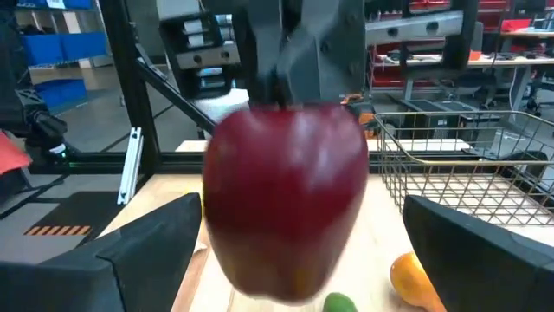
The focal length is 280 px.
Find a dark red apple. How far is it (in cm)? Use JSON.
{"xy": [286, 165], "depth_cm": 9.0}
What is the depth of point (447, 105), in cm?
216.9
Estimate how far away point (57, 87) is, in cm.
345.9
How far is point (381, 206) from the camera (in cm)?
47.9
